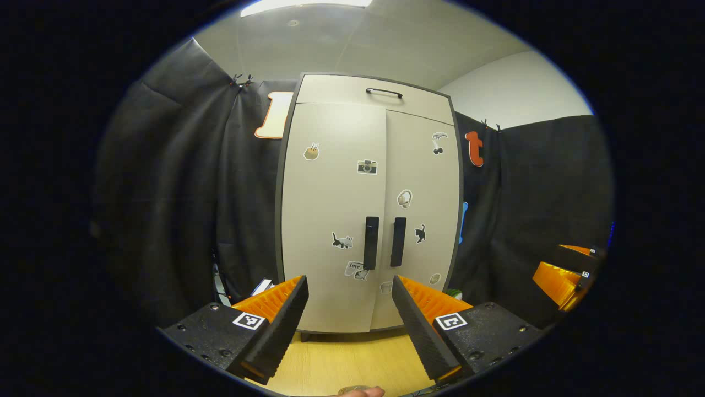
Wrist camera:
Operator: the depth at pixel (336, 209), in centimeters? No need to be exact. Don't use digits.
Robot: thirty-eight centimetres
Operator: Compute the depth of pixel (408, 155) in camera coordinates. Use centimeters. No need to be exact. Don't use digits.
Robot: forty-two centimetres
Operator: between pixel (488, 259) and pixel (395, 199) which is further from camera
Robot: pixel (488, 259)
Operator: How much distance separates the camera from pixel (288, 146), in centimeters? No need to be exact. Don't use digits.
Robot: thirty-eight centimetres
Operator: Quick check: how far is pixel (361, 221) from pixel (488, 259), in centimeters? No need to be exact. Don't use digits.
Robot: one hundred eight centimetres
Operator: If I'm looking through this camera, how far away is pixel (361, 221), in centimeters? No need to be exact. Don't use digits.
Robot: thirty-nine centimetres
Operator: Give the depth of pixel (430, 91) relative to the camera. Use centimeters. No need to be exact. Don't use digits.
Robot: forty-five centimetres
